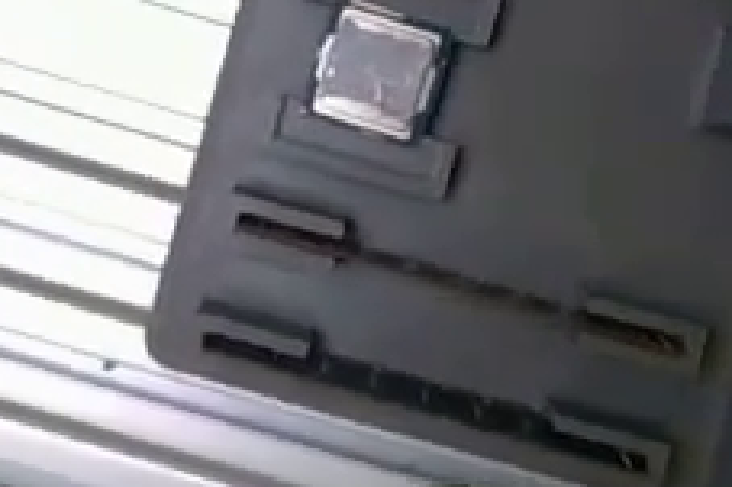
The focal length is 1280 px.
### open gripper how much for the processor chip at (375, 62), in cm?
Approximately 3.7 cm.

